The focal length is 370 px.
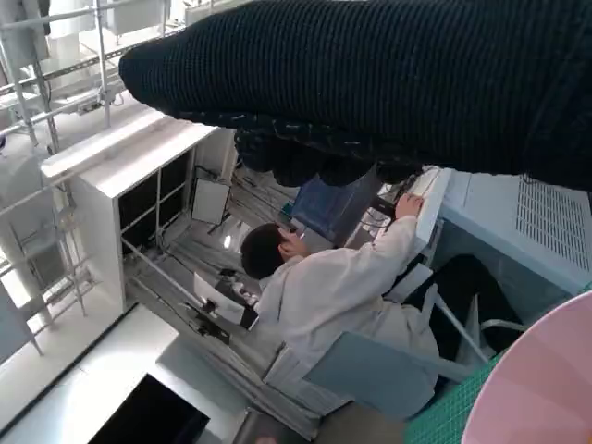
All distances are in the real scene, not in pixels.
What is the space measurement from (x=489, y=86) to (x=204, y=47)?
0.057 meters

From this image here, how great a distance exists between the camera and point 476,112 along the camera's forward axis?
62mm

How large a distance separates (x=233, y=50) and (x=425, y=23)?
0.038m

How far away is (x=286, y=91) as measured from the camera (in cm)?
7.5

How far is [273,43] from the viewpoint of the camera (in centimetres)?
7.3

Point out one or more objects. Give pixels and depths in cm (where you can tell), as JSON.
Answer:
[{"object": "seated person", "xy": [342, 287]}, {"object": "glove", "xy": [371, 83], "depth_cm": 6.8}]

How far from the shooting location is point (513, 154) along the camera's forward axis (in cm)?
6.3

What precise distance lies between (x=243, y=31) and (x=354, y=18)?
0.075 ft

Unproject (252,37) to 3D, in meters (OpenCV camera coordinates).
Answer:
(-0.009, -0.037, 0.075)

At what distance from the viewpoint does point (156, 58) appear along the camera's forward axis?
8.6 cm

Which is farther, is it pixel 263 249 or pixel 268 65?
pixel 263 249

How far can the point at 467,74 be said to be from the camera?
0.061 m

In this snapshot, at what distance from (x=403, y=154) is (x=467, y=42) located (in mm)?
22

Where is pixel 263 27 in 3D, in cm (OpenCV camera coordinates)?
(-0.6, -3.9, 7.4)

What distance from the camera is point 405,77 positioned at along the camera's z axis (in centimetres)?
6.6

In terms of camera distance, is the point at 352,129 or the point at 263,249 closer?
the point at 352,129

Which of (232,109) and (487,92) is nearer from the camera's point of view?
(487,92)

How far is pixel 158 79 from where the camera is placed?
86 mm
